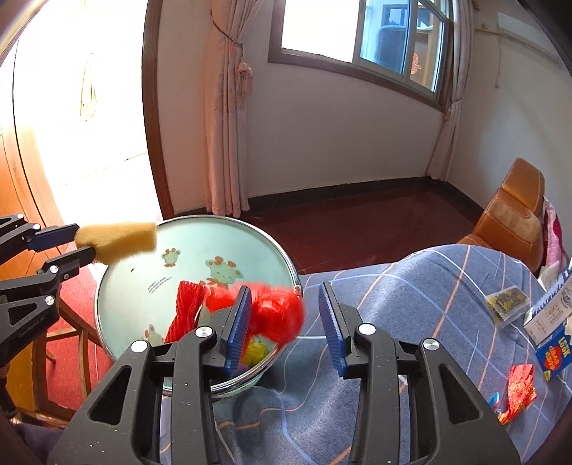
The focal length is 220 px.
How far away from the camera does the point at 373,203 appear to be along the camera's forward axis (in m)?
1.612

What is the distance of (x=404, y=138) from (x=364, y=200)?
2.170 feet

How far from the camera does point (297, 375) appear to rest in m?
0.204

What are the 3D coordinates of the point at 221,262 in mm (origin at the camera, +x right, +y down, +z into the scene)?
(-92, 41, 320)

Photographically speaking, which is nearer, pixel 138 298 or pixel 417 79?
pixel 138 298

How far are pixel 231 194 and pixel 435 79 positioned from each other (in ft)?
7.127

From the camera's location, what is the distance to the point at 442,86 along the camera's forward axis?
4.455ft

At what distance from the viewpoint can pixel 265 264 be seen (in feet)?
0.883

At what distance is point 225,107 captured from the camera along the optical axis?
0.756 m

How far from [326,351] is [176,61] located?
1035mm

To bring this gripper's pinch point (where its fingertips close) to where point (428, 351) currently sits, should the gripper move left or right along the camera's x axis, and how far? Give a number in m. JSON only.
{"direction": "right", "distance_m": 0.051}

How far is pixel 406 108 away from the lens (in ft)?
4.336

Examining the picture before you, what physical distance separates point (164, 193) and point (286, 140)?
2.299 ft

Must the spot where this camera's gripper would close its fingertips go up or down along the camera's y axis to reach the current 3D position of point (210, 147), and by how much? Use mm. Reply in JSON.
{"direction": "up", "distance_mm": 410}

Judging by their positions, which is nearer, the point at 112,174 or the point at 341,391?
the point at 341,391

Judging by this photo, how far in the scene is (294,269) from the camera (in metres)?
0.224

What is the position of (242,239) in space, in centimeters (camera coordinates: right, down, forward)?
(-5.2, 0.5, 28.0)

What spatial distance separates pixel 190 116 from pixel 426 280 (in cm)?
99.3

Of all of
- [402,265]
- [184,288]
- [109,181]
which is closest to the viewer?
[402,265]

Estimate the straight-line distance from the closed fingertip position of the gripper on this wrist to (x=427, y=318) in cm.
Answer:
15.3

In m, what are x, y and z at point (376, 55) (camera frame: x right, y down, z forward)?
(0.632, -1.212, 1.025)

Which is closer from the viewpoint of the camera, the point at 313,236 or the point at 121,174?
the point at 313,236

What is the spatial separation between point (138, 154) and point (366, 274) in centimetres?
275.9

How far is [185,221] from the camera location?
27.3 centimetres

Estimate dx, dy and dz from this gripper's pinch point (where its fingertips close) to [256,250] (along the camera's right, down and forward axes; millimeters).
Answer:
(-34, -17, 145)

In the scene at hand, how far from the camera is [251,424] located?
15.0 cm

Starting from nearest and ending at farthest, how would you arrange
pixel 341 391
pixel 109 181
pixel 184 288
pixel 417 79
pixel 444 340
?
pixel 341 391, pixel 444 340, pixel 184 288, pixel 417 79, pixel 109 181
